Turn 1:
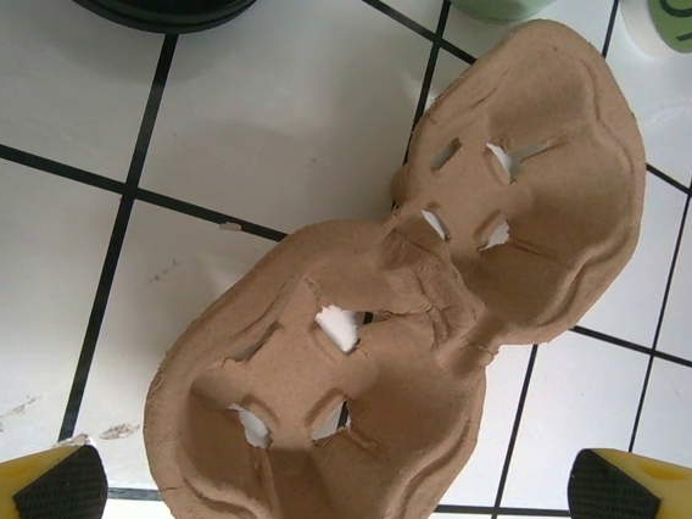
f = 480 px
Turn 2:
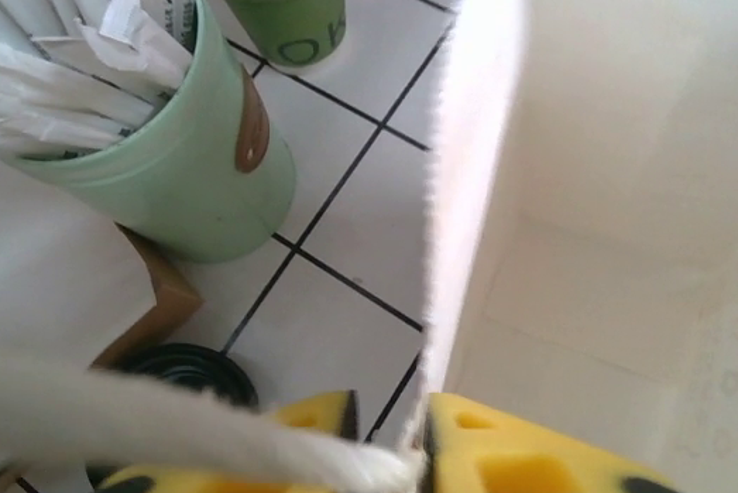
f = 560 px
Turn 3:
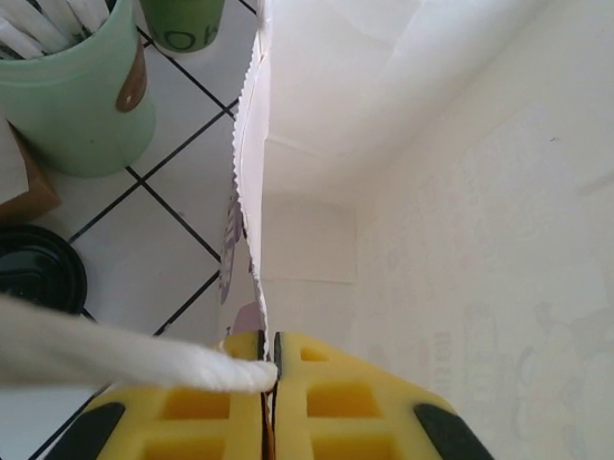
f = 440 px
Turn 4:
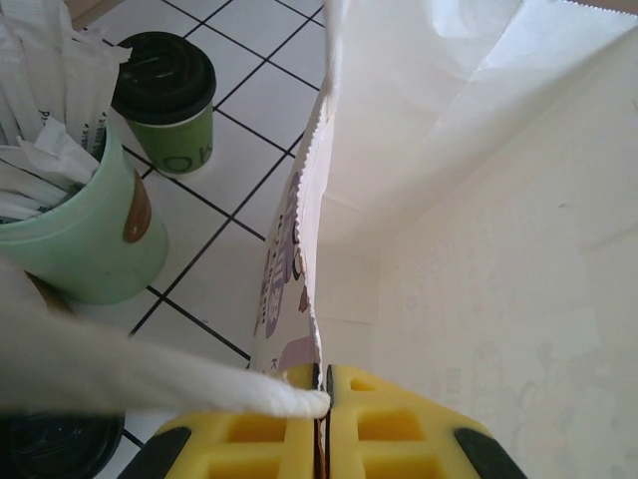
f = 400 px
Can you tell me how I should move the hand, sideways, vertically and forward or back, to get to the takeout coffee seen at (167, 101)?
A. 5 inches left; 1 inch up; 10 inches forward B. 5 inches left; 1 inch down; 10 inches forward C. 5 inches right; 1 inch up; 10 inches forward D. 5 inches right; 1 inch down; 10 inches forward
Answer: A
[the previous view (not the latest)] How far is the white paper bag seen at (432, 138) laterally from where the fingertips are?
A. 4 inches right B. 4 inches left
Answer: A
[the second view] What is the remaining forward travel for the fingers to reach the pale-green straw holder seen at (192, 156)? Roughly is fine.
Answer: 6 inches
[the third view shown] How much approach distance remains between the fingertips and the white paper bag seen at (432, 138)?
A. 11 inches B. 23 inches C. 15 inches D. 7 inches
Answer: D
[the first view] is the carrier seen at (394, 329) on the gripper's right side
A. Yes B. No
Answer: A
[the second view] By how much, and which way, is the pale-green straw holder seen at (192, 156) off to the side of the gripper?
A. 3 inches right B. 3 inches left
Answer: B
